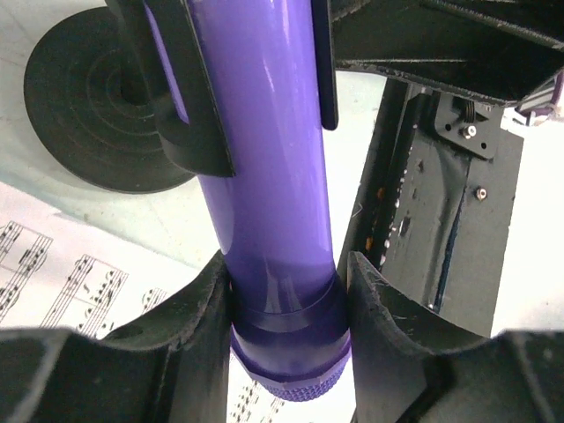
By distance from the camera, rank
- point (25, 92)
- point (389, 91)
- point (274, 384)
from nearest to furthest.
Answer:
point (274, 384) → point (25, 92) → point (389, 91)

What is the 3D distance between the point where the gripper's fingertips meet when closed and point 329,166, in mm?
144

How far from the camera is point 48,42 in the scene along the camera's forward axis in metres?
0.220

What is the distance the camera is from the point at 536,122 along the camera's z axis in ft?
1.143

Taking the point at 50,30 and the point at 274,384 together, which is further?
the point at 50,30

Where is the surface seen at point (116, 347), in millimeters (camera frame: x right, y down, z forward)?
(-19, 15, 44)

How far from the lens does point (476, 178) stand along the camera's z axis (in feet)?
1.038

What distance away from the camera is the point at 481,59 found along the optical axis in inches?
4.48

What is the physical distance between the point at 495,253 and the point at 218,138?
1.030 feet

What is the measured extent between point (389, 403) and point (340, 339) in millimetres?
57

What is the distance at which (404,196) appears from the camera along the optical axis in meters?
0.296

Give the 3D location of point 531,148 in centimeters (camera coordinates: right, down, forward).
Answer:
(23.7, -6.0, 34.4)

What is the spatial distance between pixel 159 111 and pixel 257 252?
0.042m

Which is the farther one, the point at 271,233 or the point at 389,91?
the point at 389,91

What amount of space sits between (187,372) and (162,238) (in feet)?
0.628

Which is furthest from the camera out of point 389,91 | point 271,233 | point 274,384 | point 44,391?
point 389,91

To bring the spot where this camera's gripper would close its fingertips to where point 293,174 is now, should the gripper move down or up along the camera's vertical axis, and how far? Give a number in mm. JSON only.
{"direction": "up", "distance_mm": 27}

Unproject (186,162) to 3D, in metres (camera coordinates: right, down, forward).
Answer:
(-0.021, -0.011, 0.085)

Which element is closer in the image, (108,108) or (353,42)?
(353,42)

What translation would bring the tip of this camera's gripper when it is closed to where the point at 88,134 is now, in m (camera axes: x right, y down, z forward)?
(-0.118, -0.063, 0.075)

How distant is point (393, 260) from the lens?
0.288 m

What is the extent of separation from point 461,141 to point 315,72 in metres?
0.268

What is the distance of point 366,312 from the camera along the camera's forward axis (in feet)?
0.295

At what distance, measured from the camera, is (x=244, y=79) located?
74 millimetres

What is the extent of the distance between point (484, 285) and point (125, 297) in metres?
0.277

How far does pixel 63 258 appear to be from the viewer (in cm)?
22.3

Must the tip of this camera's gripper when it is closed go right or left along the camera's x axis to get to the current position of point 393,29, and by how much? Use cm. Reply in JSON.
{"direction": "right", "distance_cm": 2.1}
